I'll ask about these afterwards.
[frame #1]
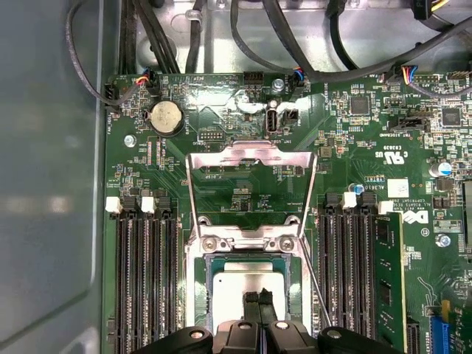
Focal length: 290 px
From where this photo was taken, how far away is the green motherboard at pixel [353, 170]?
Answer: 18.3 centimeters
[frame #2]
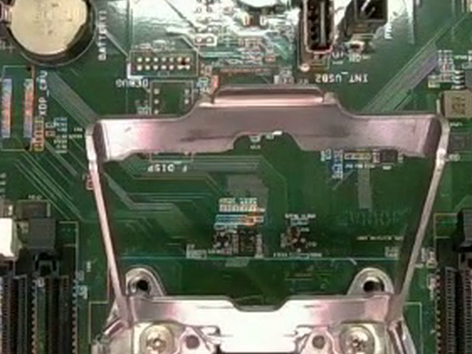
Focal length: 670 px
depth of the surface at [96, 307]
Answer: 16.0 centimeters
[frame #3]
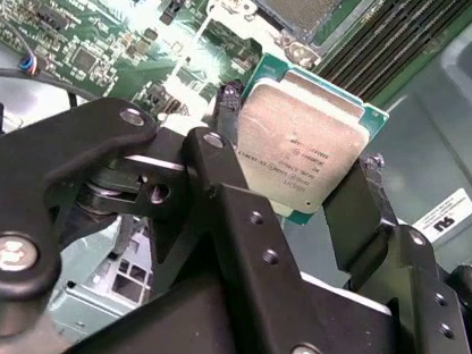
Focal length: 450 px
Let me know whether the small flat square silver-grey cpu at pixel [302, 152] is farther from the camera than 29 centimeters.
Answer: no
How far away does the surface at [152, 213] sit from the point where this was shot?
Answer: 11.0 centimeters
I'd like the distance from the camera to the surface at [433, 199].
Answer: 20.4 centimeters
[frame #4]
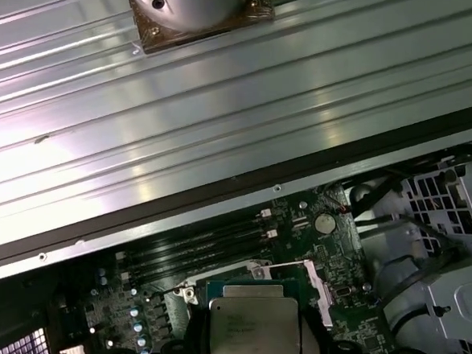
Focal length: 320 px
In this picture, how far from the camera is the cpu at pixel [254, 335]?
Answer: 14.7 centimeters
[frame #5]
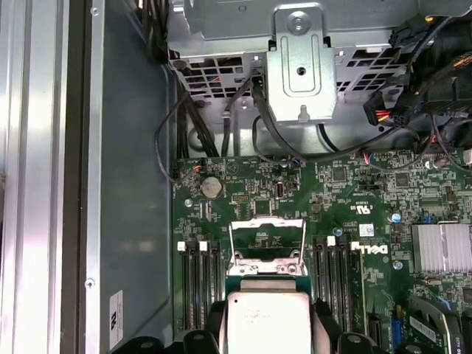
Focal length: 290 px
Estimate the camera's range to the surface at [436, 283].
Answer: 26.3 centimeters
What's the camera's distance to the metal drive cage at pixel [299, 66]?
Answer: 20.6 centimeters
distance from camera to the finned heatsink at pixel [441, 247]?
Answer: 25.7 centimeters
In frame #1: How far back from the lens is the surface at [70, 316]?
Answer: 15.0 centimeters
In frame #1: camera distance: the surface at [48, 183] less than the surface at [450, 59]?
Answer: yes
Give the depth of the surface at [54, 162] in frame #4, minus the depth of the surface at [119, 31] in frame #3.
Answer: 10.3 centimeters
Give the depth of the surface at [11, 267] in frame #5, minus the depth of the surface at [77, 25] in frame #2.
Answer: 16.4 centimeters
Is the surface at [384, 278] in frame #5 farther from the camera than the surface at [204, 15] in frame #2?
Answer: yes
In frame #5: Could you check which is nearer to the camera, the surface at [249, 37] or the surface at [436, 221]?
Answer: the surface at [249, 37]
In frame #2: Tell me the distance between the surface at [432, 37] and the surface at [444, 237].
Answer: 4.9 centimeters
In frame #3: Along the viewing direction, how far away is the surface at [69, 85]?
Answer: 27.8 centimeters
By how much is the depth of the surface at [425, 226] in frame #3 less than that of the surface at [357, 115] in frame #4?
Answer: 16.8 centimeters
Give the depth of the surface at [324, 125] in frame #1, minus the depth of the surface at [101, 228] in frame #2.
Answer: 2.5 centimeters
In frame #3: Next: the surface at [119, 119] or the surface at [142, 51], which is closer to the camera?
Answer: the surface at [119, 119]
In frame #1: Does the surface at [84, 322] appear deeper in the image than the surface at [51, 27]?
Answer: yes
